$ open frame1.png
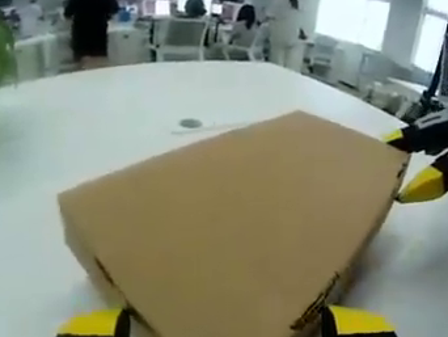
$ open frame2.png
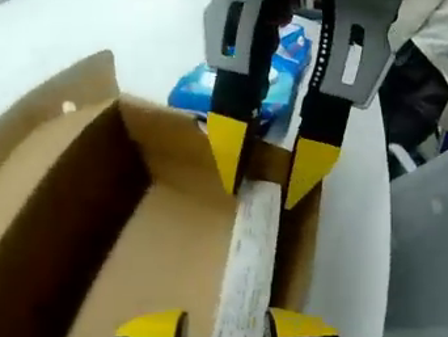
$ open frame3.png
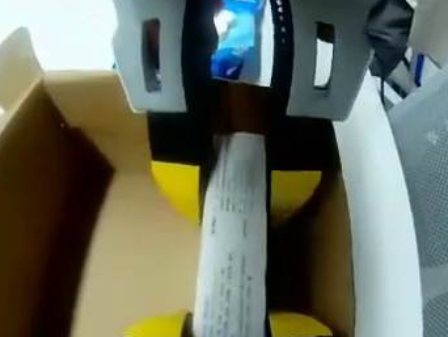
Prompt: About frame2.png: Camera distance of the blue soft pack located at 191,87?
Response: Estimated at 28.2 centimeters.

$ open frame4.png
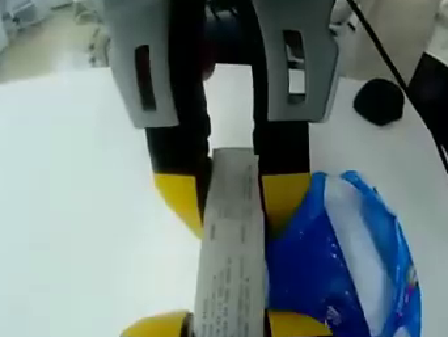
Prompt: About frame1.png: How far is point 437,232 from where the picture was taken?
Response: Estimated at 30.3 centimeters.

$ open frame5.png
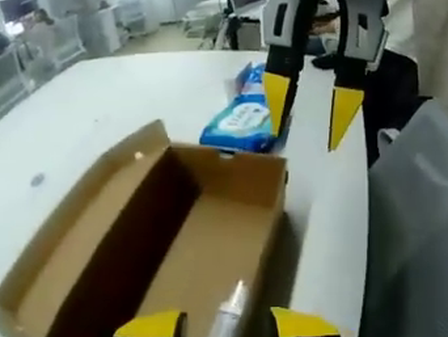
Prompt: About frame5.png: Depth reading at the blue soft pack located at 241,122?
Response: 46.1 centimeters.

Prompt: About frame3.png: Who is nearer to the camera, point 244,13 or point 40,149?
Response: Point 40,149 sits closer.

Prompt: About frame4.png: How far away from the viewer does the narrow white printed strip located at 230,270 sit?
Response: It's 11.0 centimeters away.

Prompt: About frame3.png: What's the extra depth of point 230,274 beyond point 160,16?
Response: The gap is 2.9 centimeters.

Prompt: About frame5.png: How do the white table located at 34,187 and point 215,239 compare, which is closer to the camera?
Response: point 215,239

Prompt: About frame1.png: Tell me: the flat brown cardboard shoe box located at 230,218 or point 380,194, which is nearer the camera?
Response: Pretty sure it's the flat brown cardboard shoe box located at 230,218.

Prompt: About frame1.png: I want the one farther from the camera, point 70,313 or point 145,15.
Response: point 145,15

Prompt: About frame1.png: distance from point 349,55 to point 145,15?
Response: 357.4 centimeters or so.

